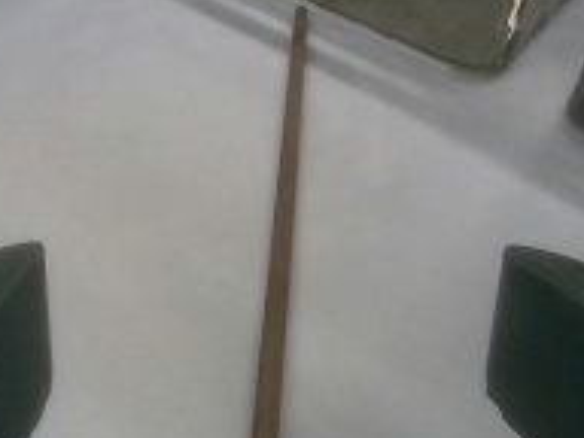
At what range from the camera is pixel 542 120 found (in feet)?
0.700

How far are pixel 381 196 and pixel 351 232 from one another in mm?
16

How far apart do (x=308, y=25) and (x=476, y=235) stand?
0.335 ft

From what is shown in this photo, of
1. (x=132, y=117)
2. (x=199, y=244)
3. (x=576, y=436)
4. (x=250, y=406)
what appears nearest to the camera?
(x=576, y=436)

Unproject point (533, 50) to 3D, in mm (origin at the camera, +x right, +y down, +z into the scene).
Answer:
(79, -56, 231)

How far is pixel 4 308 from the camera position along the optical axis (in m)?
0.075

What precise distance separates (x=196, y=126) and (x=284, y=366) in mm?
89

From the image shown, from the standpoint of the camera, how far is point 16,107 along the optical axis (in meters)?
0.225

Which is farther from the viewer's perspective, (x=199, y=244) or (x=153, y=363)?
(x=199, y=244)

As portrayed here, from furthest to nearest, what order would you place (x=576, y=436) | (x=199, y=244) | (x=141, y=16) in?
(x=141, y=16) > (x=199, y=244) > (x=576, y=436)

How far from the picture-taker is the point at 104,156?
0.689ft

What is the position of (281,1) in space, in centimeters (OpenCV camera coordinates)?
(-0.5, -8.2, 25.3)

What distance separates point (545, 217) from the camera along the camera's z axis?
7.58 inches

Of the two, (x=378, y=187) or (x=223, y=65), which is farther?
(x=223, y=65)

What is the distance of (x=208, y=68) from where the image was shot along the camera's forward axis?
0.233 metres

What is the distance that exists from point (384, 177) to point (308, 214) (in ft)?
0.086

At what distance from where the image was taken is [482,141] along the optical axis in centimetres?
20.9

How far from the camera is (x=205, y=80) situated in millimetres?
229

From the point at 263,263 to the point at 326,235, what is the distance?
0.066 feet

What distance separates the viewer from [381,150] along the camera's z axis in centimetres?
20.9

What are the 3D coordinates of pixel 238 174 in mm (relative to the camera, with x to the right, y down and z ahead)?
(-17, -14, 204)

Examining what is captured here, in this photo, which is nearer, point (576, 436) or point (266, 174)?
point (576, 436)

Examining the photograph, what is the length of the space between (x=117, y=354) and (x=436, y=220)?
0.096 m
